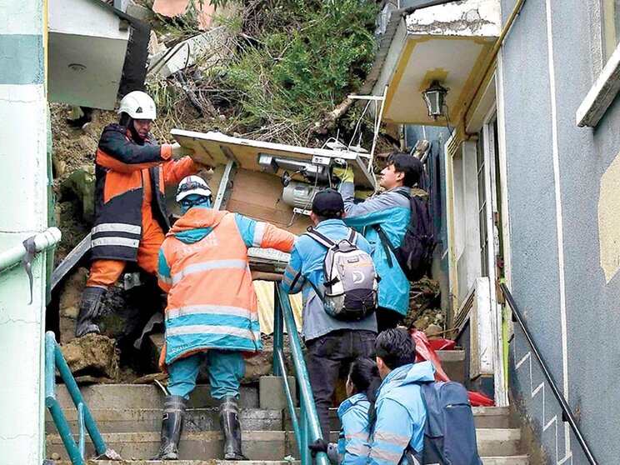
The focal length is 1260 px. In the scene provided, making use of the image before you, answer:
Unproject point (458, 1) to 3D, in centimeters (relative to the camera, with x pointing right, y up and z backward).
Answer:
(109, 170, -928)

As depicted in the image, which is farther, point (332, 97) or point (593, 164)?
point (332, 97)

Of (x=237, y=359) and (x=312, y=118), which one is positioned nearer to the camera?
(x=237, y=359)

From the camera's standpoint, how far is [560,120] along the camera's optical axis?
24.9ft

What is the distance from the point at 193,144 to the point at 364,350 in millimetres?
2372

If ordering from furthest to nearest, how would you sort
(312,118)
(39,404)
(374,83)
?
1. (312,118)
2. (374,83)
3. (39,404)

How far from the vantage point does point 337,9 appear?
1408 centimetres

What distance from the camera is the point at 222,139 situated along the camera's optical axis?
907 cm

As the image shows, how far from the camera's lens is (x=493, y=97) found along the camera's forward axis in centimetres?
1004

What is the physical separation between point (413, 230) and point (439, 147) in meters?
2.97

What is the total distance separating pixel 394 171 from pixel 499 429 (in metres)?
1.90

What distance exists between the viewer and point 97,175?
31.8ft

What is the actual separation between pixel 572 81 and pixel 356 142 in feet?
20.7

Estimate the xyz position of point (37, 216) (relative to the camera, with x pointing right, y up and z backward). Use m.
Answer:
(-1.20, 0.07, -5.58)

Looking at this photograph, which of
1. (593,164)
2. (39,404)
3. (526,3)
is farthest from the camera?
(526,3)

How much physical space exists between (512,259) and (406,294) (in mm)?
829

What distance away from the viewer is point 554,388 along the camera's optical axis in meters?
7.10

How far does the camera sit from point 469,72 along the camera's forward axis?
10042 mm

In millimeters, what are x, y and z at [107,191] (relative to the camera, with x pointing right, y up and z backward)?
(-1524, 311, -9519)

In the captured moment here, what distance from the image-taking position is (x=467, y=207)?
1095 centimetres

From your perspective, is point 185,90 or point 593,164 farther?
point 185,90

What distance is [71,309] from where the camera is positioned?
10095mm

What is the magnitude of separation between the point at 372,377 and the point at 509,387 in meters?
1.89
